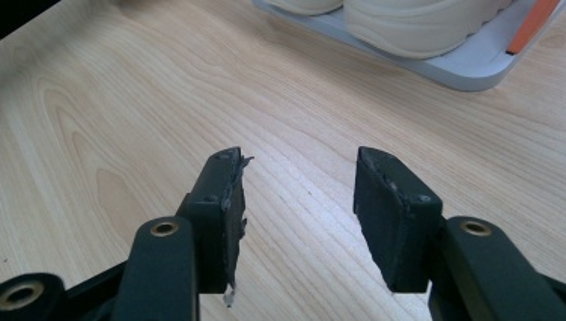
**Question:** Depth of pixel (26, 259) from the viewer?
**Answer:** That's 22.2 centimetres.

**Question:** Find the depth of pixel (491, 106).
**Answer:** About 20.6 centimetres.

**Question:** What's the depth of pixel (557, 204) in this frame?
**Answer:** That's 16.9 centimetres.

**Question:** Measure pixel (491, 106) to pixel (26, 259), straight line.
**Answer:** ~32.6 centimetres

